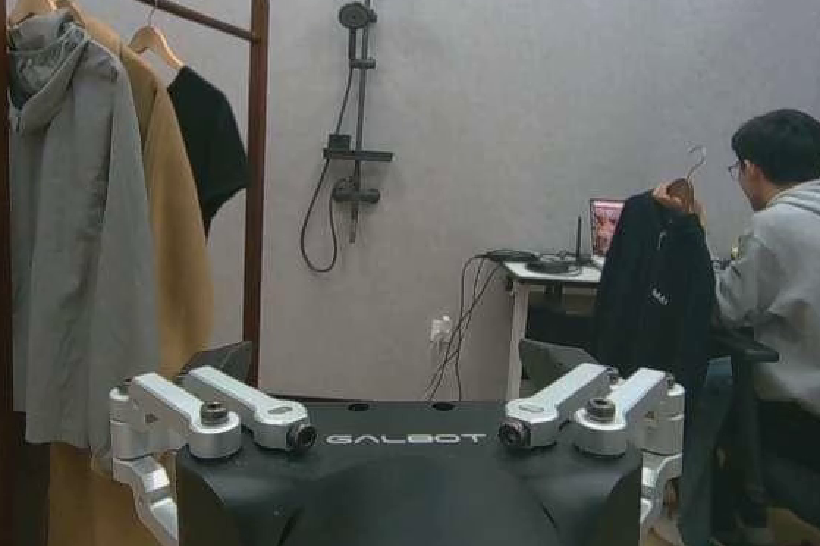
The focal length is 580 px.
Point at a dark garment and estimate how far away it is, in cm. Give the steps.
Location: (653, 313)
Opposite edges: (598, 290), (712, 313)
Span in the image = √((712 − 598)² + (313 − 290)²) = 116 px
Real span ≈ 29.8 cm
Distance = focal length × real span / span in the image = 580 × 29.8 / 116 = 149.0 cm
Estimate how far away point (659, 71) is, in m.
2.37
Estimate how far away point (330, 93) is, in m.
2.43
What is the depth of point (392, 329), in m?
2.52
